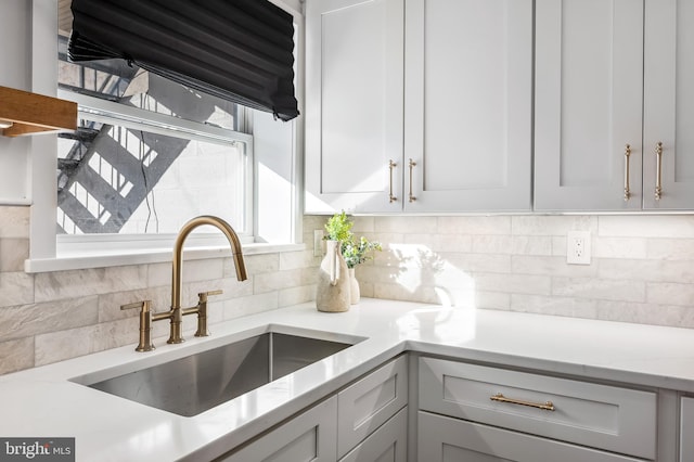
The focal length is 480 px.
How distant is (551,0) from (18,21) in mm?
1566

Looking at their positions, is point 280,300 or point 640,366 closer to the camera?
point 640,366

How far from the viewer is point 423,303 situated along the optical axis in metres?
2.20

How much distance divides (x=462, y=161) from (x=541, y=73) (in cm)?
39

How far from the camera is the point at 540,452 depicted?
1.33 meters

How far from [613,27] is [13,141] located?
5.72 feet

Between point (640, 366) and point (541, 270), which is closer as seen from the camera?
point (640, 366)

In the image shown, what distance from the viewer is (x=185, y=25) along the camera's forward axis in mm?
1540

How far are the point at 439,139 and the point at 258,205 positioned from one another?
2.82 feet

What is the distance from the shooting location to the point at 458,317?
189 centimetres

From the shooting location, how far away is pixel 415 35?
184 cm

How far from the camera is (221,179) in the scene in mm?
2039

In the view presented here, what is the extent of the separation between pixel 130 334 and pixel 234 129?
1021 mm

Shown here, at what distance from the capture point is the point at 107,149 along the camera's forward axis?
62.5 inches

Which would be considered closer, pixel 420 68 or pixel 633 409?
pixel 633 409

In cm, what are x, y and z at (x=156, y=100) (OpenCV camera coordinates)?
(-69, -47, 173)

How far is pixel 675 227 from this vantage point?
171cm

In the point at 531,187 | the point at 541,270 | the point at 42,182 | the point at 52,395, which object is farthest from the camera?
the point at 541,270

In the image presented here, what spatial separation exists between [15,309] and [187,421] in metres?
0.59

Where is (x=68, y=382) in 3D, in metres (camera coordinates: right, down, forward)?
(-0.65, 0.35, 1.12)

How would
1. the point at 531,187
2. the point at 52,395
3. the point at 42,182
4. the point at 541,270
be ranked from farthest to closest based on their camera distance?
the point at 541,270
the point at 531,187
the point at 42,182
the point at 52,395

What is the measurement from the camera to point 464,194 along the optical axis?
1738 millimetres

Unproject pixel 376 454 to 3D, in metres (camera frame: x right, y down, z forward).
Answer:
(0.09, 0.64, 1.37)
